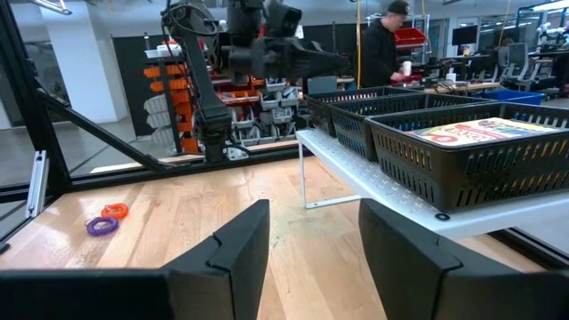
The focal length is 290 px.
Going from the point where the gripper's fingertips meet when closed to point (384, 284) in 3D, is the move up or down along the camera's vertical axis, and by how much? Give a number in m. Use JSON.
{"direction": "down", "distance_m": 0.017}

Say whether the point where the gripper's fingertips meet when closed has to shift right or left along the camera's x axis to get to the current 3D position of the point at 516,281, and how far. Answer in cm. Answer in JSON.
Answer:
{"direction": "right", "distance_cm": 2.3}

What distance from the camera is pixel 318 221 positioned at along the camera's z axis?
471 mm

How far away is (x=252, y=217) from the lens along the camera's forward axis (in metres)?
0.086

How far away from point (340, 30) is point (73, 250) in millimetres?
4777

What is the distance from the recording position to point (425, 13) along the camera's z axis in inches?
179.66

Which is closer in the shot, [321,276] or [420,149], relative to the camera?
[420,149]

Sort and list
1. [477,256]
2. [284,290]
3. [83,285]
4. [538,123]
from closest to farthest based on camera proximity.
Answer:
[83,285]
[477,256]
[538,123]
[284,290]

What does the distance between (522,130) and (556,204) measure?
0.059 m

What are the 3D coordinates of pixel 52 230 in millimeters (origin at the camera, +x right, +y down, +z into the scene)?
(-421, 124, 512)

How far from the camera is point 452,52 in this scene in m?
4.591

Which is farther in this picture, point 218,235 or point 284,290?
point 284,290

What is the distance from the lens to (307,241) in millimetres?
424

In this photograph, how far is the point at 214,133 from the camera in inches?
28.40

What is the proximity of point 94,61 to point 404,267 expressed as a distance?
5.390 meters

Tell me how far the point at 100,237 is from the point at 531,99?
3393mm

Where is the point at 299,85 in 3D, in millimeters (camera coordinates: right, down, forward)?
(105, -625, 2368)

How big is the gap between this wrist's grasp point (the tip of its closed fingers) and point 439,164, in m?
0.123

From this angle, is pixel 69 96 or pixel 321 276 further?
pixel 69 96

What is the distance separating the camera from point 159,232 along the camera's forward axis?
1.567ft

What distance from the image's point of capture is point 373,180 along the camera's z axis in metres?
0.268

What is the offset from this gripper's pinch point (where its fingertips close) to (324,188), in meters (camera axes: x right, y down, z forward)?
(0.067, 0.037, 0.475)

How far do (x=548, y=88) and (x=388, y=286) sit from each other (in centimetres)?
631.4

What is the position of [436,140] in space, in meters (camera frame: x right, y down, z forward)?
(0.113, -0.016, 0.217)

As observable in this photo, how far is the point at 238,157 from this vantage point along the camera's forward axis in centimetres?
75.6

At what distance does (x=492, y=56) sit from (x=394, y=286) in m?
5.574

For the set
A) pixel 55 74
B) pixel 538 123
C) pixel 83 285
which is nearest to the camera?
pixel 83 285
